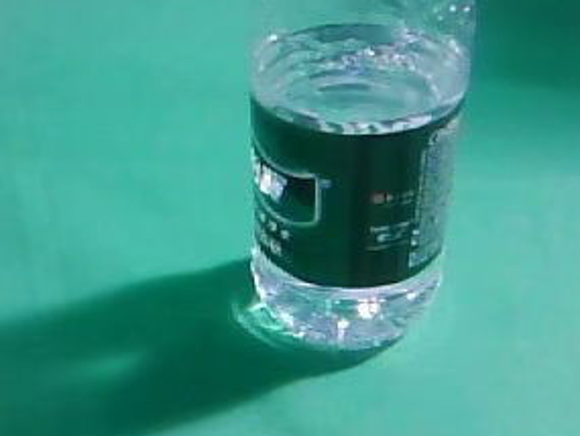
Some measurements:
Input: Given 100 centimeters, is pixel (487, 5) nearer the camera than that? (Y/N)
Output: Y
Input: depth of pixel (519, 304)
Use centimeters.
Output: 31.9 centimeters
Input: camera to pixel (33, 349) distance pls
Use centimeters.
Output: 30.3 centimeters
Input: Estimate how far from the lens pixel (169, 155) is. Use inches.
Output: 15.4 inches
